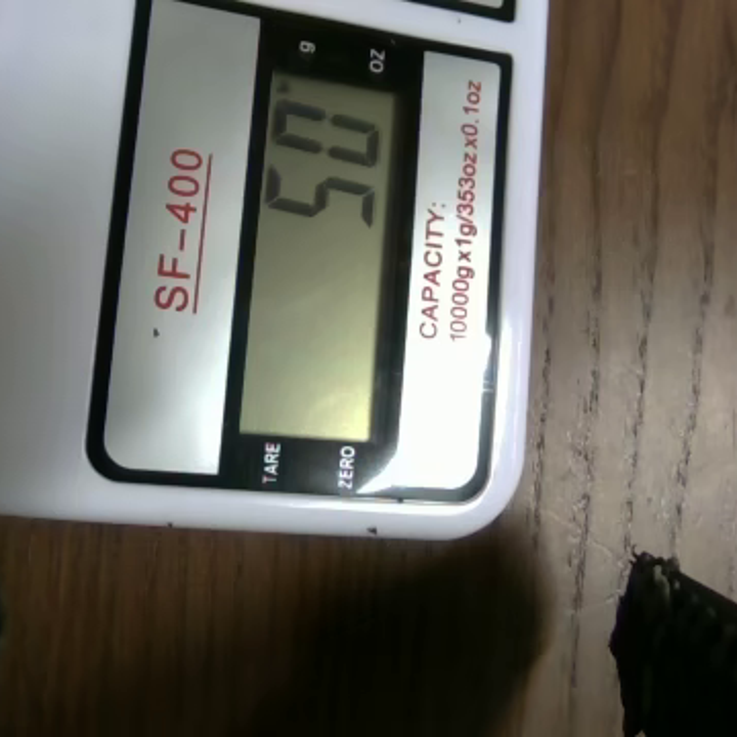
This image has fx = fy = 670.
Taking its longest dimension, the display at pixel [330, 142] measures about 5.2 cm.
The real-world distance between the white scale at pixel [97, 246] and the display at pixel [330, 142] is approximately 3.7 cm.
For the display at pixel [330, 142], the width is 1.9 cm.
